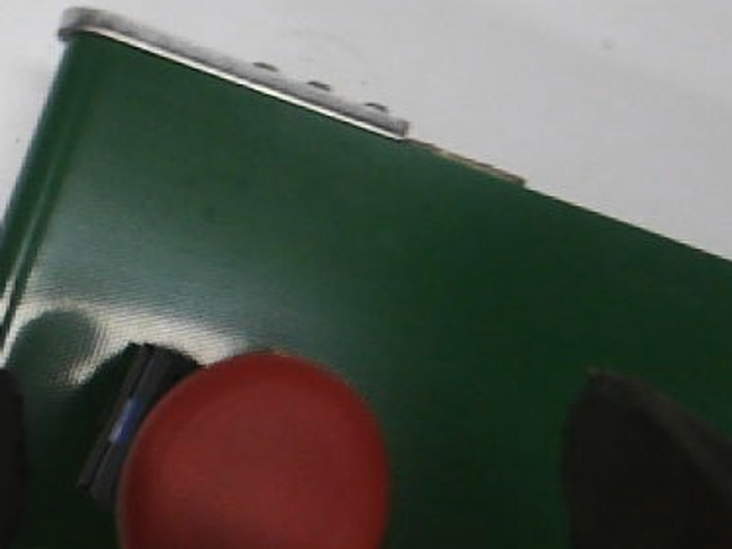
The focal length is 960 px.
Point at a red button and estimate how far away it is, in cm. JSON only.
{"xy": [252, 506], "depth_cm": 13.9}
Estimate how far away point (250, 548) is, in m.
0.14
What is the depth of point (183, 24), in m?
0.28
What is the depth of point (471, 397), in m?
0.22
